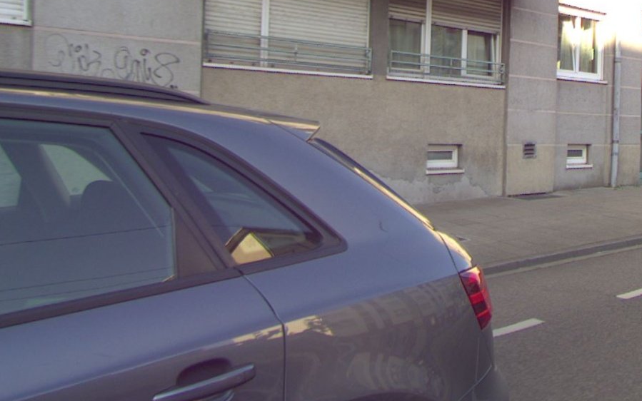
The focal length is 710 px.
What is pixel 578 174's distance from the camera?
41.7ft

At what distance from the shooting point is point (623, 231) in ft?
27.9

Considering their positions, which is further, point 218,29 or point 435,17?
point 435,17

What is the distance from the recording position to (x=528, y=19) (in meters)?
11.4

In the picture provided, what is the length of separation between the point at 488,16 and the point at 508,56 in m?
0.73

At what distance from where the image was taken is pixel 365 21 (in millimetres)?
9817

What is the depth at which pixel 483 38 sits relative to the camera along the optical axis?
11457 millimetres

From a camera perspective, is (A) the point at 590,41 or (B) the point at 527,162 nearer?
(B) the point at 527,162

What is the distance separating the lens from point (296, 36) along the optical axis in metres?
9.10

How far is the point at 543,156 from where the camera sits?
11989mm

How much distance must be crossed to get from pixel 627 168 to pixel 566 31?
296cm

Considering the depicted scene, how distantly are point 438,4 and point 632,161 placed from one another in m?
5.78

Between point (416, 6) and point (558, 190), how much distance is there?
4.27 m

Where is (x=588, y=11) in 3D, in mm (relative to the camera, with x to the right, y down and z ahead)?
(5026, -3382, 12565)

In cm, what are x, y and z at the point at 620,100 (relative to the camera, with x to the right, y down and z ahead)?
(579, -181, 1297)

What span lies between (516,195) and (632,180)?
149 inches

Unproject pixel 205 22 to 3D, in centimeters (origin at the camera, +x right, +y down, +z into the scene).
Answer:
(-135, -203, 845)

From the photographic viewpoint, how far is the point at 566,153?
40.8ft

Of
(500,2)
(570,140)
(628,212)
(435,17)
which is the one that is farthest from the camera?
(570,140)

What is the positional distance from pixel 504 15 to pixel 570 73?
2.09 m

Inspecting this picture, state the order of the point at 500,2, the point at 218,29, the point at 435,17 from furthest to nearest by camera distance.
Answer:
the point at 500,2, the point at 435,17, the point at 218,29

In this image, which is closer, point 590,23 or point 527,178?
point 527,178

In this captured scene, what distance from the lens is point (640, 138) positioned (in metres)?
13.6
